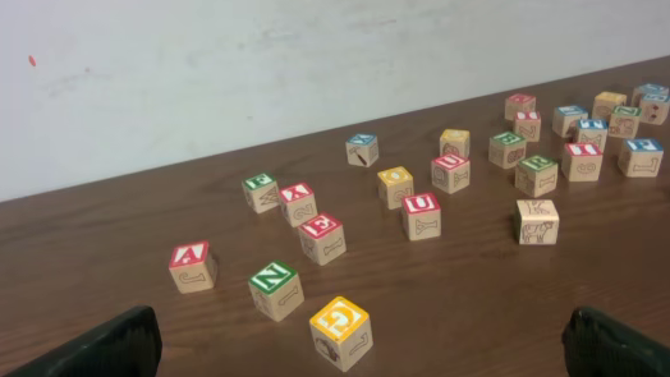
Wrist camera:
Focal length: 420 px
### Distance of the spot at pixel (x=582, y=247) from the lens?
34.0 centimeters

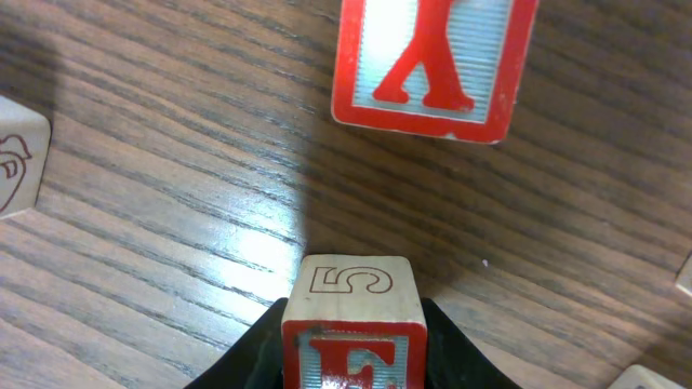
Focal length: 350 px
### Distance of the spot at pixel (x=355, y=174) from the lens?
9.4 centimeters

